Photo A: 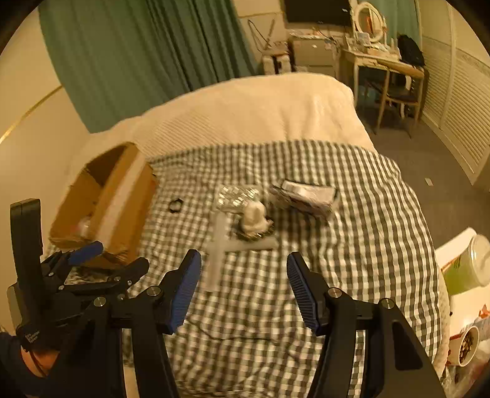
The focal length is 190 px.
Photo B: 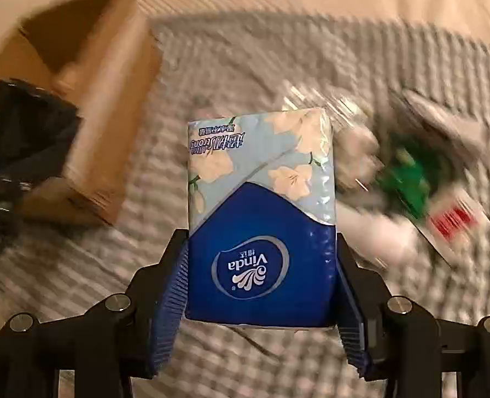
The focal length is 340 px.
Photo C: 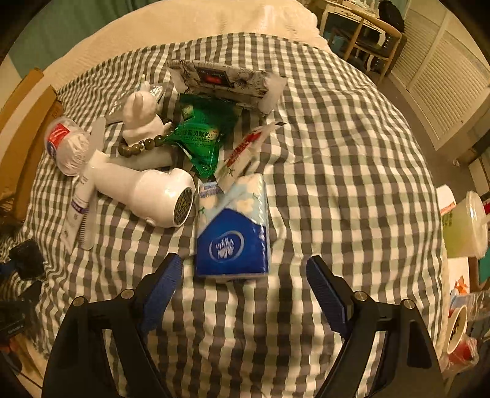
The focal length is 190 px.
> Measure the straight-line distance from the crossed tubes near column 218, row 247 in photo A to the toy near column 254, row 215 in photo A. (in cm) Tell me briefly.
~8.8 cm
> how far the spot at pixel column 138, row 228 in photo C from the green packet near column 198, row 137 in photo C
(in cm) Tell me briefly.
They're about 9.4 cm apart.
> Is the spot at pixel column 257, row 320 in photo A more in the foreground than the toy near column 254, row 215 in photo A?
yes
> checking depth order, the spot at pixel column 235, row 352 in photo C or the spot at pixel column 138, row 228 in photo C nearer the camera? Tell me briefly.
That would be the spot at pixel column 235, row 352 in photo C.
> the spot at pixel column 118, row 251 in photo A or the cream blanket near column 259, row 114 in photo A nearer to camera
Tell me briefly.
It looks like the spot at pixel column 118, row 251 in photo A is nearer.
